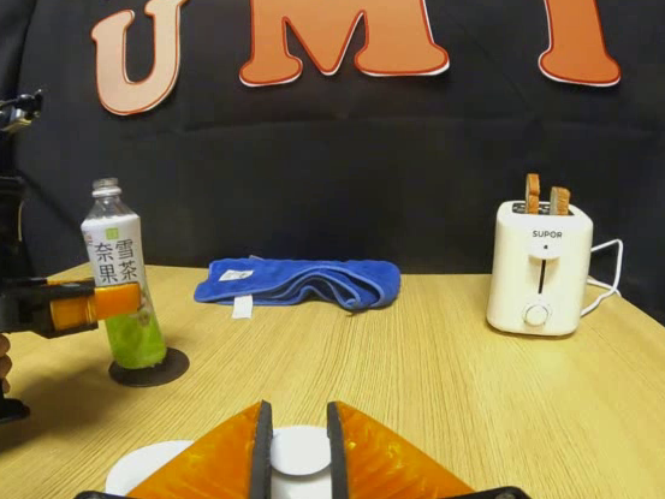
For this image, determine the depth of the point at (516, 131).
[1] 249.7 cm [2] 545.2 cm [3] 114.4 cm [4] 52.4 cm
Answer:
[4]
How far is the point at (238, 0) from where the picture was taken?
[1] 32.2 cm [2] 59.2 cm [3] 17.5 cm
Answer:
[2]
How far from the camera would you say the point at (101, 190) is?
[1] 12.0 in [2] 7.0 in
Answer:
[1]
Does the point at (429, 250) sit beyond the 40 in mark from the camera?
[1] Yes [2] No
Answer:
[2]
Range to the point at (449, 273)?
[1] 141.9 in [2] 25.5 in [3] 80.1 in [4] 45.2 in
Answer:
[2]
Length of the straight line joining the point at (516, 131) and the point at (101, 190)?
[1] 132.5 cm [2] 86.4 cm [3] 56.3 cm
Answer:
[3]
